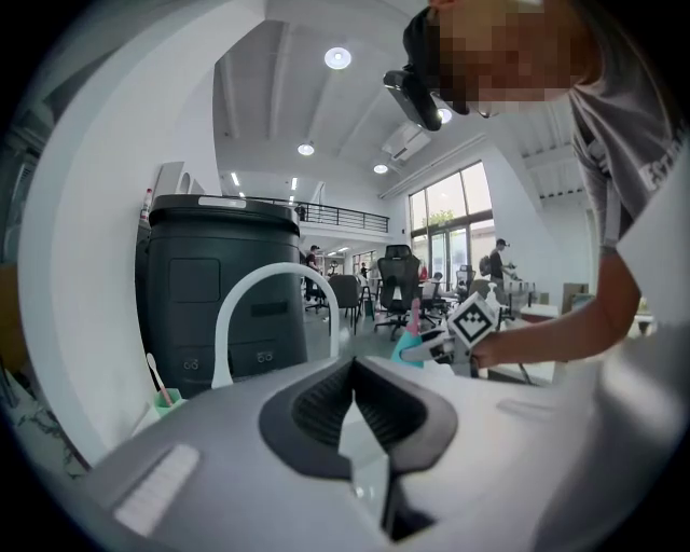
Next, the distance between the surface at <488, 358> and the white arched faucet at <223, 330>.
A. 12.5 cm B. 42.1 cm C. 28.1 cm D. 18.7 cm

B. 42.1 cm

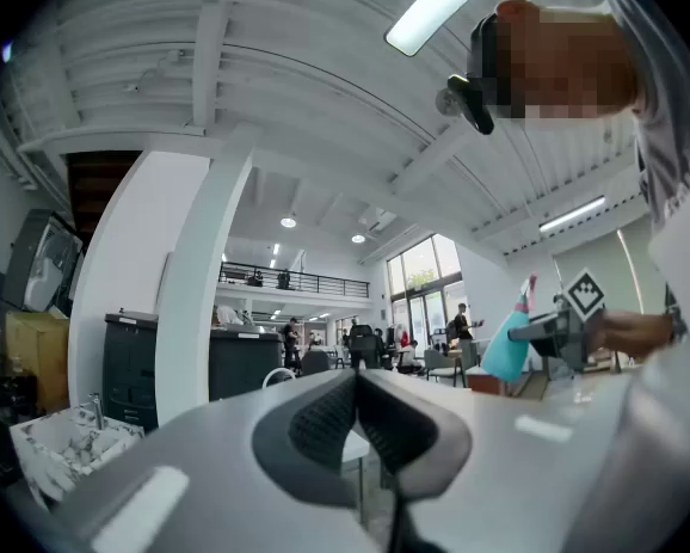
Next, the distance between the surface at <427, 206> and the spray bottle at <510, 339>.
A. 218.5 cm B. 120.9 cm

A. 218.5 cm

